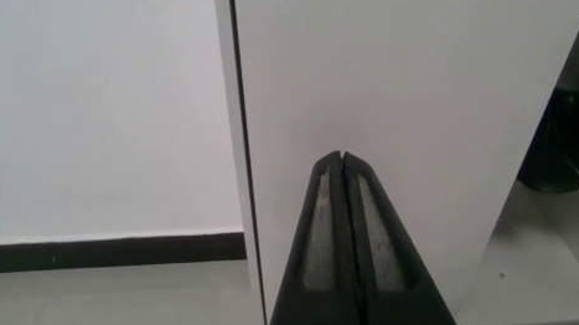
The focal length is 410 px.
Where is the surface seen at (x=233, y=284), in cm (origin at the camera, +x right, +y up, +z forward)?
(-9.6, -21.3, 70.2)

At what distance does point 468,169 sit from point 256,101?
183 millimetres

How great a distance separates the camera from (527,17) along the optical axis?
0.254 meters

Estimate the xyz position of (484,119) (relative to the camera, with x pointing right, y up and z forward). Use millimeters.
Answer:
(146, 32, 298)

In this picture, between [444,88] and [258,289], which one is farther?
[258,289]

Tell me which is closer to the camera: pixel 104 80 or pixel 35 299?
pixel 104 80

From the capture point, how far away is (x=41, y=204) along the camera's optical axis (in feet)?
2.163

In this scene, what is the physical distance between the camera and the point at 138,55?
52.5cm

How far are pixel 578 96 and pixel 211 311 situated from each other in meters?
0.614

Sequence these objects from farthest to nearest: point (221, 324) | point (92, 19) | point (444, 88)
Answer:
1. point (221, 324)
2. point (92, 19)
3. point (444, 88)

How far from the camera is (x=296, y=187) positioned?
316 millimetres

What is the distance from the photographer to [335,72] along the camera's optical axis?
10.38 inches

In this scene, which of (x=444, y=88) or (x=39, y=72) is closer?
(x=444, y=88)

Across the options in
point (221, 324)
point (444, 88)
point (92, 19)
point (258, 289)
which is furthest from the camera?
point (221, 324)

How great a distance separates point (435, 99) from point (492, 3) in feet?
0.225

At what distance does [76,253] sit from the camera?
71.2 cm

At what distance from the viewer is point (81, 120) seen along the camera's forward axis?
1.892 ft

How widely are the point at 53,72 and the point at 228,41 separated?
15.58 inches

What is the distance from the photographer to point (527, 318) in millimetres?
505

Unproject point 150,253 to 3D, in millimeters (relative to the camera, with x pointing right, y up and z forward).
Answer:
(-244, -162, 721)

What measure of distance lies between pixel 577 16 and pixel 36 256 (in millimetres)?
813

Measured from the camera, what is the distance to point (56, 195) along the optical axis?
651 millimetres

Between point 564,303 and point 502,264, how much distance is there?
0.089m
